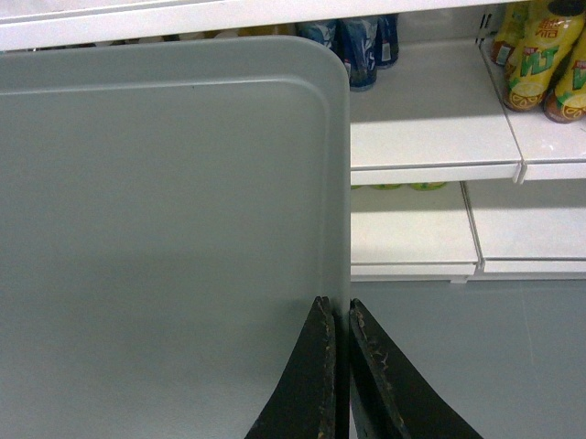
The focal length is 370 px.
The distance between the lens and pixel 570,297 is 88 cm.
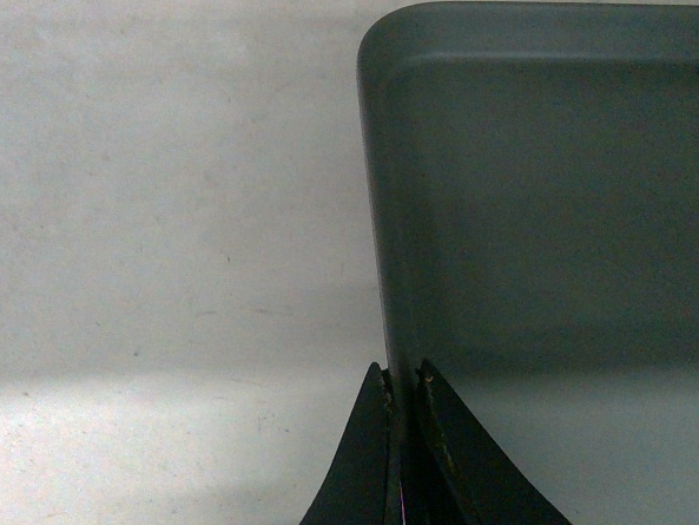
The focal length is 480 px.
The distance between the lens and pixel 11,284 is 14 cm.
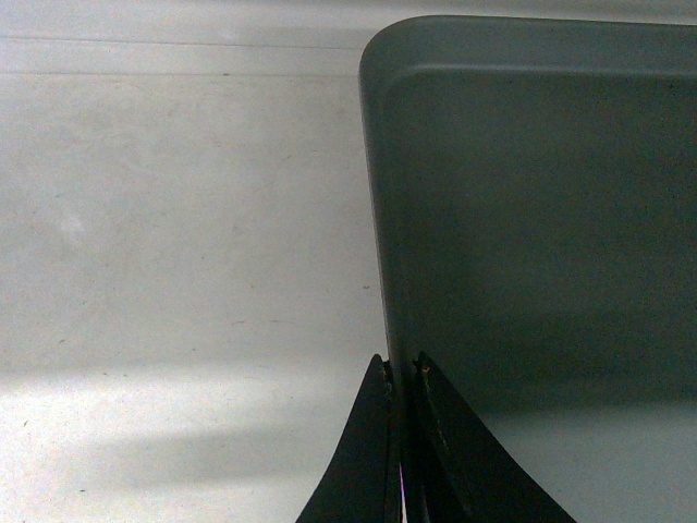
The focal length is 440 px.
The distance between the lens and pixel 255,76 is 30 cm.
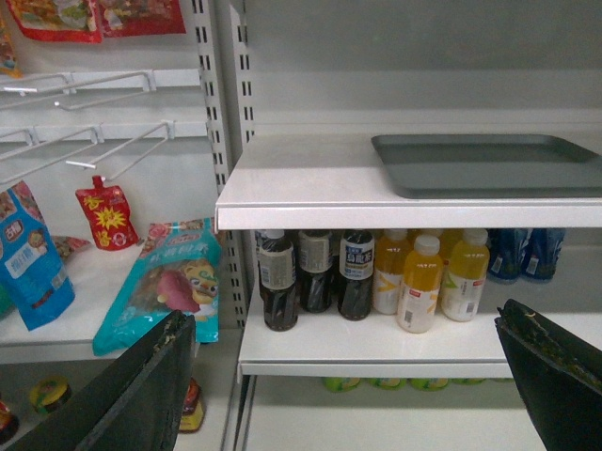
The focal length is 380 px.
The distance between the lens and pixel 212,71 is 74 cm.
